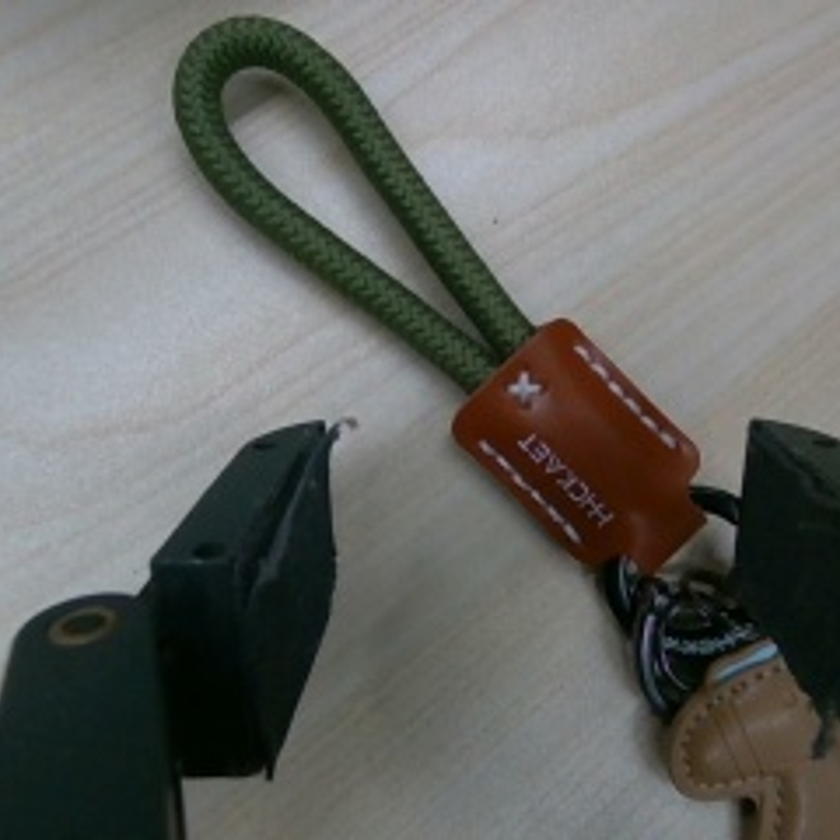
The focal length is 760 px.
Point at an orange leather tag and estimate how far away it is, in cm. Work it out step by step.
Position in the image: (561, 428)
Edge pixels: (502, 369), (678, 545)
Apparent span = √((678 - 502)² + (545 - 369)²) = 249 px
Real span ≈ 3.8 cm
Distance = focal length · real span / apparent span = 760 · 3.8 / 249 = 11.6 cm
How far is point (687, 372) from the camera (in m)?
0.130
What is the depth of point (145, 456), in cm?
11.4
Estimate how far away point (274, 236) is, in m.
0.114
